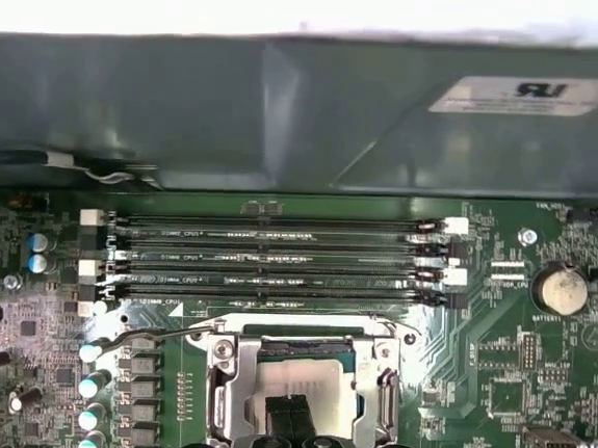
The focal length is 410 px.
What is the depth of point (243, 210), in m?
0.181
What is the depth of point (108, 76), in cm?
7.5
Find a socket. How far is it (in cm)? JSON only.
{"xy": [227, 390], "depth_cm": 17.0}
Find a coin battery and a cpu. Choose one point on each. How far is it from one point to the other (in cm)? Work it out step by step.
Coin battery: pixel (561, 289), depth ≈ 17.7 cm
Cpu: pixel (309, 376), depth ≈ 17.7 cm
Gap in the image plane ≈ 11.6 cm
Depth gap = 17.7 - 17.7 = 0.0 cm
Total distance = √(gap in the image plane² + depth gap²) = √(11.6² + 0.0²) = 11.6 cm
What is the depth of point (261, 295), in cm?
18.1
